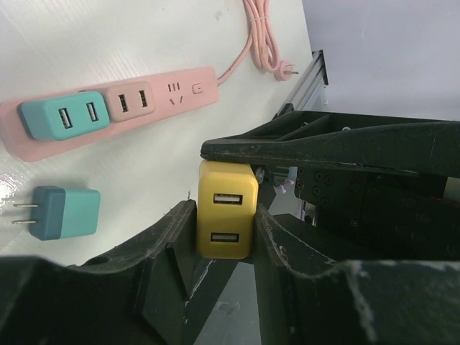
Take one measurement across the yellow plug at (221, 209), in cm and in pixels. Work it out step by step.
Physical size: about 2.5 cm
Edge pixels: (197, 208), (255, 212)
Apparent size = sqrt((255 - 197)^2 + (212 - 208)^2) = 58 px
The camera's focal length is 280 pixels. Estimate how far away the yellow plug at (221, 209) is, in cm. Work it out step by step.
Depth = focal length * physical size / apparent size = 280 * 2.5 / 58 = 12.1 cm
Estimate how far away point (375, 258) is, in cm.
14.8
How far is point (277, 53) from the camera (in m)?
0.468
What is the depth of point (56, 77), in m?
0.232
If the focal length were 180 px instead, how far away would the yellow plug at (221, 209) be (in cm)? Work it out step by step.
Depth = focal length * physical size / apparent size = 180 * 2.5 / 58 = 7.8 cm
